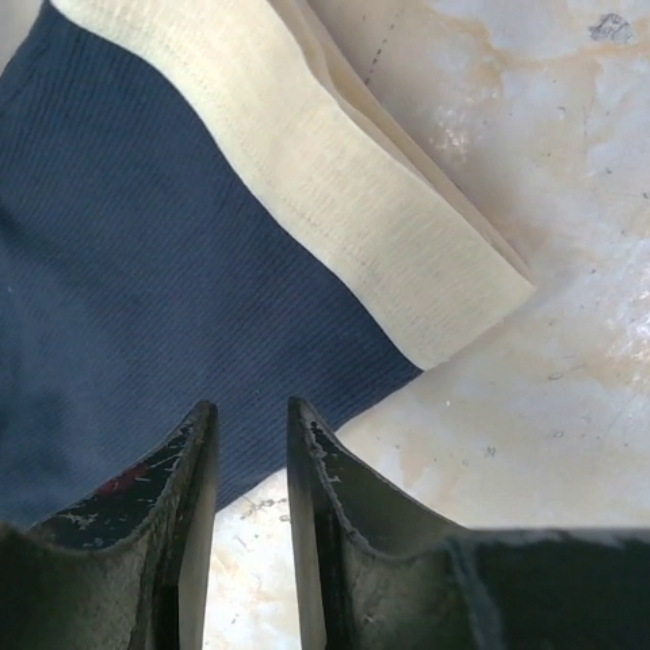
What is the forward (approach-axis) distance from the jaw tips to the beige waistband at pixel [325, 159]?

4.1 cm

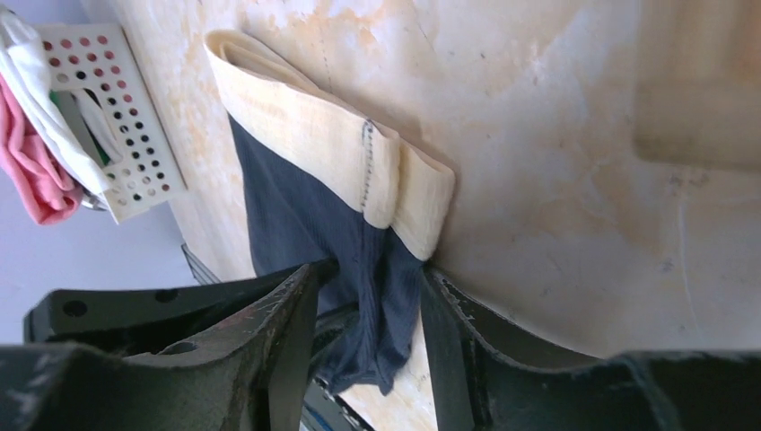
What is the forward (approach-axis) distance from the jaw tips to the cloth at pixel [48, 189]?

19.4 cm

